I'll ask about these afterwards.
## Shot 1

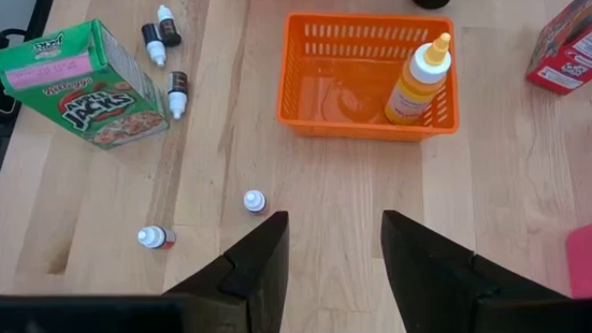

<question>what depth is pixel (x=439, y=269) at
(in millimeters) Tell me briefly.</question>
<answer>Around 69 millimeters.</answer>
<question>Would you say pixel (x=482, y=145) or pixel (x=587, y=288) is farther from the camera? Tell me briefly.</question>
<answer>That would be pixel (x=482, y=145).</answer>
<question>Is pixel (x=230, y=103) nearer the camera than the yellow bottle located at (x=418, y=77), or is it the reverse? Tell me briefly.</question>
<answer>The yellow bottle located at (x=418, y=77) sits closer.</answer>
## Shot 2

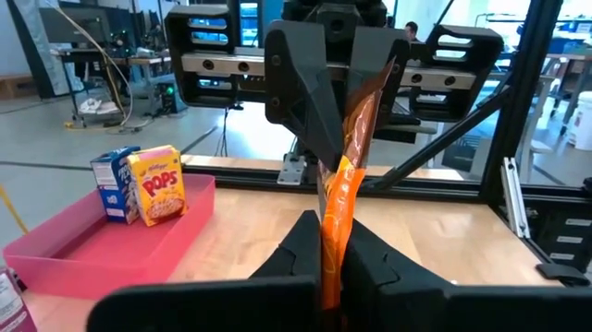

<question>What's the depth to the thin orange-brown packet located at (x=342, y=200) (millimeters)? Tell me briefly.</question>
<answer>90 millimeters from the camera.</answer>
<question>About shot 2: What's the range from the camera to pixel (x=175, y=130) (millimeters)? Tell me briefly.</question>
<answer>Around 3799 millimeters.</answer>
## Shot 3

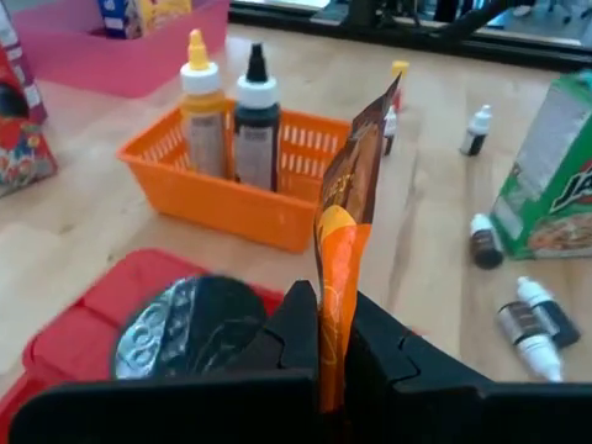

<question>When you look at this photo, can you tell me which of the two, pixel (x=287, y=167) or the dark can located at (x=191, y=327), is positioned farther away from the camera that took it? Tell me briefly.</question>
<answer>Looks like pixel (x=287, y=167).</answer>
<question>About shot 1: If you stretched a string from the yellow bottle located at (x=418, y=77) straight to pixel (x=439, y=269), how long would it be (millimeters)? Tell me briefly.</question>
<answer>roughly 223 millimeters</answer>
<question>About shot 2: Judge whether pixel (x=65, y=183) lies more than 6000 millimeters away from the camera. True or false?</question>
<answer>False</answer>
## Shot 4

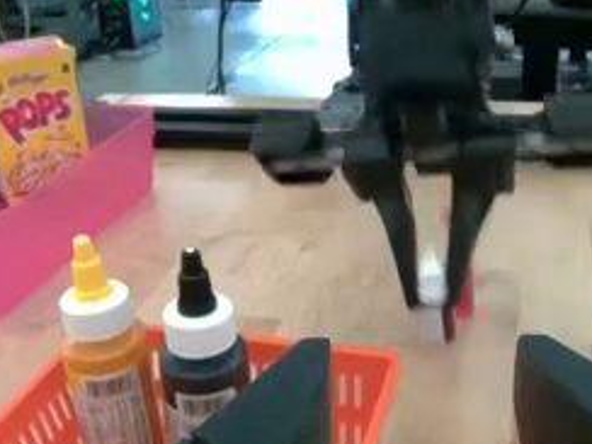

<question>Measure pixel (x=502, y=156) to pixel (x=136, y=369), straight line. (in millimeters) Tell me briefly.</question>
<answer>Just about 191 millimeters.</answer>
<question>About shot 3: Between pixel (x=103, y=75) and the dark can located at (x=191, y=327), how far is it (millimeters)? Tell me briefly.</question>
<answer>Just about 429 millimeters.</answer>
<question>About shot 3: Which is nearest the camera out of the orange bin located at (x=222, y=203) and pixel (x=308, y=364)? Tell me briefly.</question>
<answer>Pixel (x=308, y=364), I think.</answer>
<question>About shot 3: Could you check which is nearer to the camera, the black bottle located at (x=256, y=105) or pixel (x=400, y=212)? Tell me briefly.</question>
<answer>the black bottle located at (x=256, y=105)</answer>
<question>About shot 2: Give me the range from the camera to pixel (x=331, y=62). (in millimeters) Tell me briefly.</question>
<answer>Maybe 173 millimeters.</answer>
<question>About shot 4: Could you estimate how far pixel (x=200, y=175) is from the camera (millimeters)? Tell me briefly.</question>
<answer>Roughly 704 millimeters.</answer>
